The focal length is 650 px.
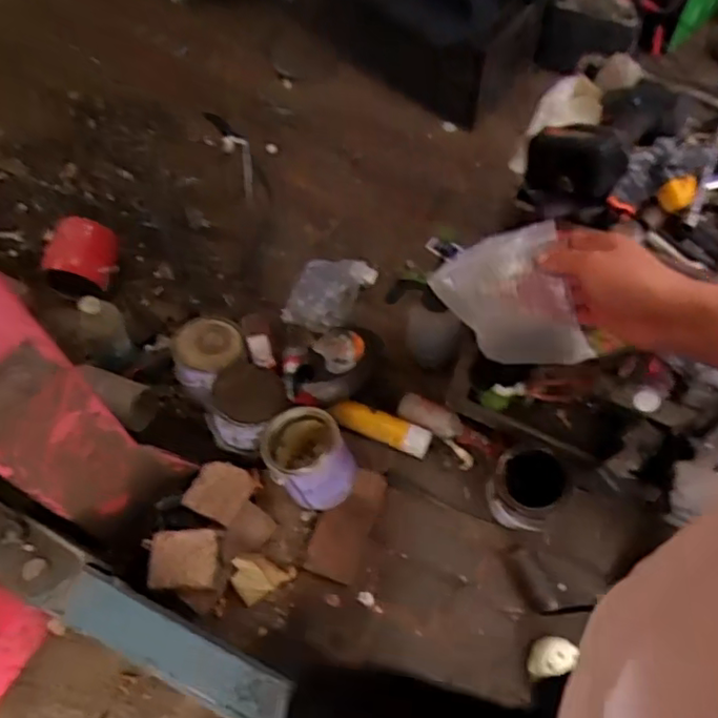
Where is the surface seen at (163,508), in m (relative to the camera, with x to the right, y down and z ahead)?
(-0.389, 0.297, 1.308)

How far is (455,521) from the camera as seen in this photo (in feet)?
4.485

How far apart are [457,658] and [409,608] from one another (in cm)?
12.7

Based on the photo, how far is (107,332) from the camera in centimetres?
134.5

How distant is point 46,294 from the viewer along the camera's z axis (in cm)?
161.6

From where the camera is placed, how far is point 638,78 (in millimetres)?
955

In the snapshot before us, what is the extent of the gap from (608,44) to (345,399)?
4.650 feet

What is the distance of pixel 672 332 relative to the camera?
435 mm

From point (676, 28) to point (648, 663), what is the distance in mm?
2204

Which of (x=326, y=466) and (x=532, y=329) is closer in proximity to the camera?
(x=532, y=329)

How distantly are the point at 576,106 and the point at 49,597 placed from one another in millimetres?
1093

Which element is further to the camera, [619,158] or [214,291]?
[214,291]

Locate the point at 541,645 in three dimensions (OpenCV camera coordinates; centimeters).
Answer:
(34.7, 54.4, 123.9)

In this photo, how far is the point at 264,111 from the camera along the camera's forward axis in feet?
5.829

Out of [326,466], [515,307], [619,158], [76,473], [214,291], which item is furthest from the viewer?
[214,291]

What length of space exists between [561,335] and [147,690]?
103.7 cm

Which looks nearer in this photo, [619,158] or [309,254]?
[619,158]

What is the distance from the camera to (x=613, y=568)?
132.9 cm

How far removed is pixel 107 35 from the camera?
176.2 centimetres

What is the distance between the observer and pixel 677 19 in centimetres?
203.9

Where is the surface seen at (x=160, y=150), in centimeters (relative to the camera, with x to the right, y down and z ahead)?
(-46.9, -49.2, 154.8)

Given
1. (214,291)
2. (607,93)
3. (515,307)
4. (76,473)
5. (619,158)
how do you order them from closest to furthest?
(515,307)
(619,158)
(607,93)
(76,473)
(214,291)

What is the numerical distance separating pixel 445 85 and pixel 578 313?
150.0 centimetres
